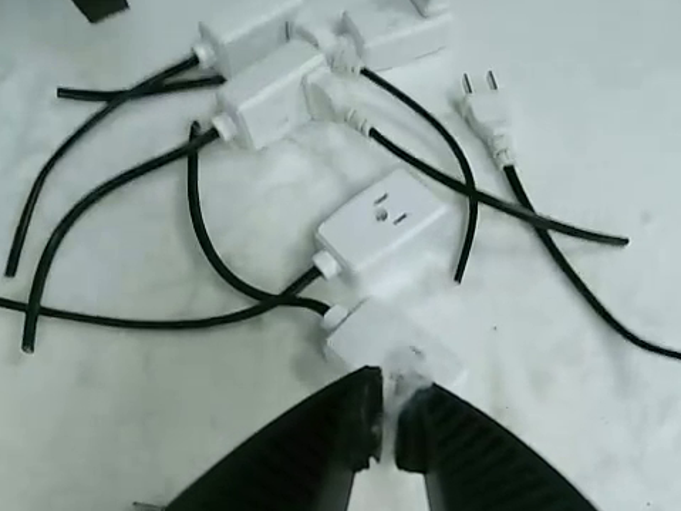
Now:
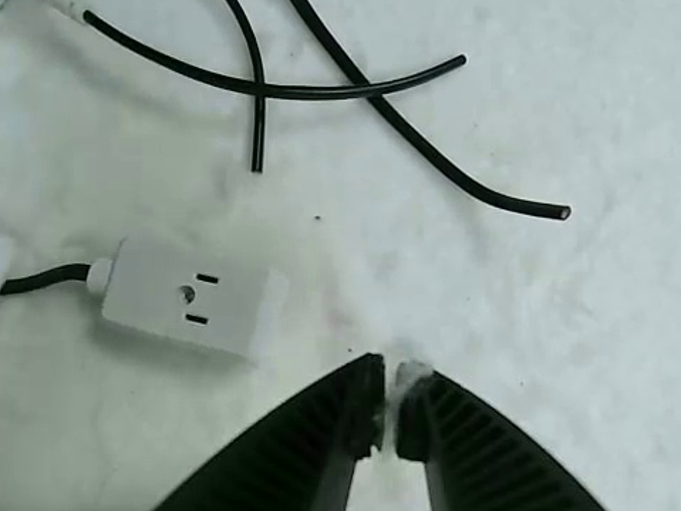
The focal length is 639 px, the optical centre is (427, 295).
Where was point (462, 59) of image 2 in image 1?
[626, 240]
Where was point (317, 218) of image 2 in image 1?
[494, 328]
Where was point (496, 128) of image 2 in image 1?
[648, 297]
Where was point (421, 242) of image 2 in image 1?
[575, 367]
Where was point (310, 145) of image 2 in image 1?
[500, 274]
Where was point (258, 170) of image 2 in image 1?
[458, 279]
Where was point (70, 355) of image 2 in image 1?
[277, 382]
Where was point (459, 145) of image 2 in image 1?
[616, 302]
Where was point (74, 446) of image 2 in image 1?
hidden
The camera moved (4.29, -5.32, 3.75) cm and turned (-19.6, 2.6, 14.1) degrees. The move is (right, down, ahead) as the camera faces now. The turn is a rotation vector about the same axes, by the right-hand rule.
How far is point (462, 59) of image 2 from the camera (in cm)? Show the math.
Match in image 1: (626, 240)
Lens distortion: small
Corrected for the turn = (626, 240) rotated by (19.6, -2.6, -14.1) degrees = (564, -42)
Parallax in x = 564 − 462 = 102 px
Pixels from centre = 564 − 427 = 137 px
Depth = (focal length × move right − pixels from centre × move ahead) ÷ parallax = (639 × 4.29 − 137 × 3.75) ÷ 102 = (2741.31 − 513.75) ÷ 102 = 2227.56 ÷ 102 = 21.8 cm
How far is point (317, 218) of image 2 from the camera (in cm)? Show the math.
Match in image 1: (494, 328)
Lens distortion: small
Corrected for the turn = (494, 328) rotated by (19.6, -2.6, -14.1) degrees = (446, 92)
Parallax in x = 446 − 317 = 129 px
Pixels from centre = 446 − 427 = 19 px
Depth = (focal length × move right − pixels from centre × move ahead) ÷ parallax = (639 × 4.29 − 19 × 3.75) ÷ 129 = (2741.31 − 71.25) ÷ 129 = 2670.06 ÷ 129 = 20.7 cm
